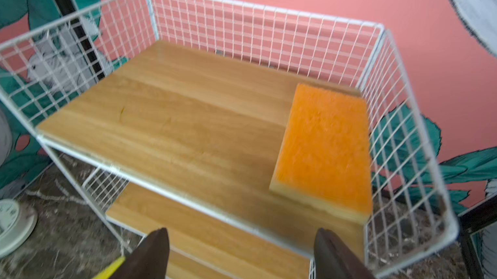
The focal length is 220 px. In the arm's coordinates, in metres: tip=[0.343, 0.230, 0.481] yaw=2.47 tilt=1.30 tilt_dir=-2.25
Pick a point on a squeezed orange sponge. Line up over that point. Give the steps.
Squeezed orange sponge: at (320, 176)
Going straight down, the gripper lands at: (235, 278)
Error right in the picture ≈ 0.061 m
Error up in the picture ≈ 0.052 m
Picture right, in the arm's axes = (cos(yaw), sin(yaw)) = (cos(2.47), sin(2.47)) = (-0.783, 0.622)
Picture up, in the arm's axes = (-sin(yaw), cos(yaw)) = (-0.622, -0.783)
Move = error right × picture right + error up × picture up = 0.061 × (-0.783, 0.622) + 0.052 × (-0.622, -0.783) = (-0.080, -0.003) m
Goal = tip + move = (0.343, 0.230) + (-0.080, -0.003) = (0.263, 0.227) m
Length of the move = √((-0.080)² + (-0.003)²) = 0.080 m
Lined up before moving (within 0.02 m)? 0.080 ≥ 0.02, so no
